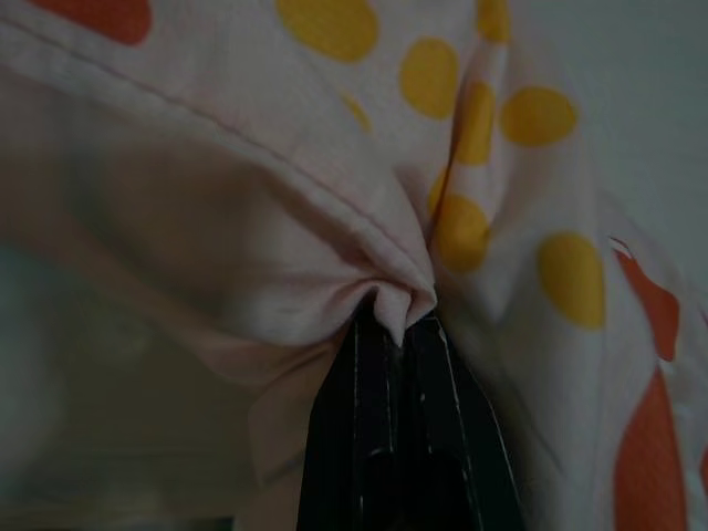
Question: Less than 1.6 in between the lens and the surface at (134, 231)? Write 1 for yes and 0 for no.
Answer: 0

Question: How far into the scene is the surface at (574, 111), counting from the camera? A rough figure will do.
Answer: 4 in.

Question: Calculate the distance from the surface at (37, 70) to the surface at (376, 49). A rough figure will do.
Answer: 2 in.

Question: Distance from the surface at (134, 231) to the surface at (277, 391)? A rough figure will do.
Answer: 2 in.

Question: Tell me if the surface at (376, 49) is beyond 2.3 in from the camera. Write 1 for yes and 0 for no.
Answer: 1

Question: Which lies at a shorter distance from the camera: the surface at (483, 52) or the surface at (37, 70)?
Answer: The surface at (37, 70).

